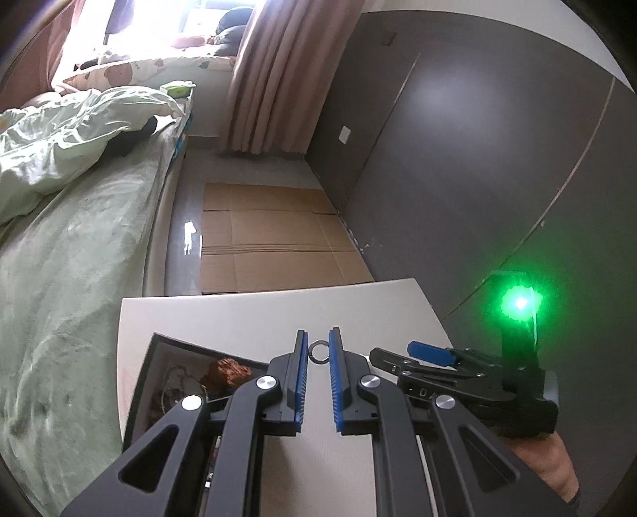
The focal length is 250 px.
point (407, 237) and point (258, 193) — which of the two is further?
point (258, 193)

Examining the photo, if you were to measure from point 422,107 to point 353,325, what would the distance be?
2.840 ft

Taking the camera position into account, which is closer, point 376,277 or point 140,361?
point 140,361

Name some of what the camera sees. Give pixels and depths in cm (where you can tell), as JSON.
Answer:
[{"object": "small silver ring", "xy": [319, 353]}, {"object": "black jewelry box", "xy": [159, 382], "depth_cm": 17.4}]

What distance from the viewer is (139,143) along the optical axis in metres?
0.45

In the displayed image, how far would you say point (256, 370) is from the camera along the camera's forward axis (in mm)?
182

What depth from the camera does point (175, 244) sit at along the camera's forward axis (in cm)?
83.7

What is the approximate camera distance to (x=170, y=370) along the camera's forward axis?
19.0 cm

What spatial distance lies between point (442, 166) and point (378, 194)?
34.7 centimetres

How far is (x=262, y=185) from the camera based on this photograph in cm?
127.5

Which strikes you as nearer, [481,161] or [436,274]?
[481,161]

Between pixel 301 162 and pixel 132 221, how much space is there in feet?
4.85

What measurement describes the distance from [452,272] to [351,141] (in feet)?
2.77

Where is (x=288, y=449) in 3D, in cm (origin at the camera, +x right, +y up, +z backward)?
(-2.9, -17.1, -19.1)

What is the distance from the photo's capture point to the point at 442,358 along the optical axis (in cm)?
21.7

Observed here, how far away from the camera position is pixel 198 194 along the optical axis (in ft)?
3.50

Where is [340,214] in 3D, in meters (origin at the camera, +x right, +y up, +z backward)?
(0.115, 0.310, -1.290)

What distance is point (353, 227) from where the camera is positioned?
1.18 m
